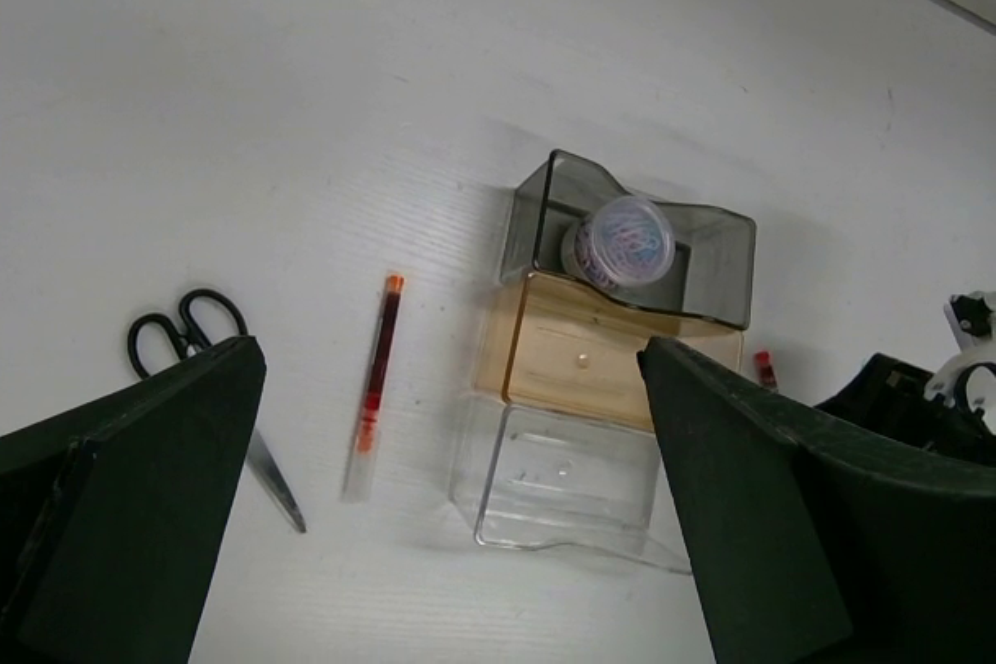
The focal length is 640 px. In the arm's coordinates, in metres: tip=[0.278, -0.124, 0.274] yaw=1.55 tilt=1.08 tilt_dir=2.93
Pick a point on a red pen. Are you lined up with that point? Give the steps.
Red pen: pixel (365, 442)
Where the gripper would land if lowered vertically: (326, 369)
Offset right in the image ≈ 0.024 m
Offset up in the image ≈ -0.045 m
Image right, in the arm's axes = (cos(yaw), sin(yaw)) = (cos(1.55), sin(1.55)) = (0.021, 1.000)
Image up, in the arm's axes = (-sin(yaw), cos(yaw)) = (-1.000, 0.021)
Move = offset right * image right + offset up * image up = 0.024 * (0.021, 1.000) + (-0.045) * (-1.000, 0.021) = (0.046, 0.023) m
Goal = tip + move = (0.278, -0.124) + (0.046, 0.023) = (0.324, -0.101) m
Distance to move = sqrt(0.046^2 + 0.023^2) = 0.051 m
Lined up (within 0.02 m)? 0.051 >= 0.02, so no
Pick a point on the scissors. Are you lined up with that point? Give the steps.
Scissors: pixel (187, 340)
Where the gripper would land if lowered vertically: (326, 369)
Offset right in the image ≈ -0.080 m
Offset up in the image ≈ 0.016 m
Image right, in the arm's axes = (cos(yaw), sin(yaw)) = (cos(1.55), sin(1.55)) = (0.021, 1.000)
Image up, in the arm's axes = (-sin(yaw), cos(yaw)) = (-1.000, 0.021)
Move = offset right * image right + offset up * image up = -0.080 * (0.021, 1.000) + 0.016 * (-1.000, 0.021) = (-0.018, -0.080) m
Goal = tip + move = (0.278, -0.124) + (-0.018, -0.080) = (0.260, -0.204) m
Distance to move = sqrt((-0.018)^2 + (-0.080)^2) = 0.082 m
Lined up (within 0.02 m)? 0.082 >= 0.02, so no
